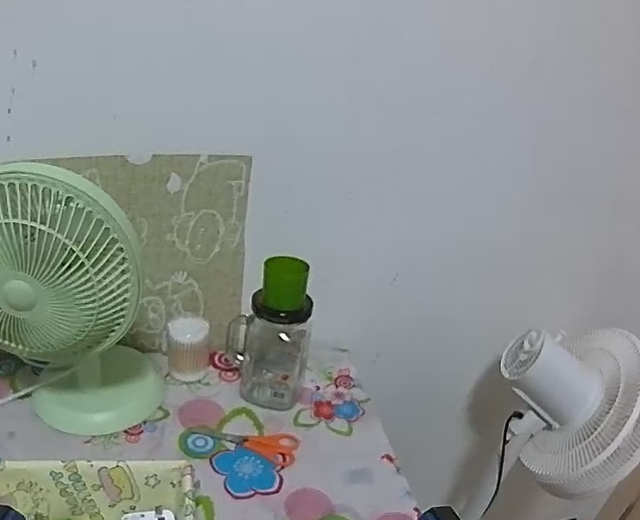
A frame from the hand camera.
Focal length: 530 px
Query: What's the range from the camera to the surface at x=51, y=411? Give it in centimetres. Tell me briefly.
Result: The depth of the surface at x=51, y=411 is 56.5 centimetres.
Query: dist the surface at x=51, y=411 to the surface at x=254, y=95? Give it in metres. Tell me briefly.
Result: A string stretched from the surface at x=51, y=411 to the surface at x=254, y=95 would measure 0.462 metres.
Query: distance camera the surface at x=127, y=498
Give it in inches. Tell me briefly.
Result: The surface at x=127, y=498 sits 16.4 inches from the camera.
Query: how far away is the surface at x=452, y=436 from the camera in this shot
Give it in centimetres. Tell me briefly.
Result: Along the camera's viewing axis, the surface at x=452, y=436 is 98.4 centimetres out.
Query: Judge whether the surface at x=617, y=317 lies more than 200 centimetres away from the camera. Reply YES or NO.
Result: NO
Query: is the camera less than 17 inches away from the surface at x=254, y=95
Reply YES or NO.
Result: NO
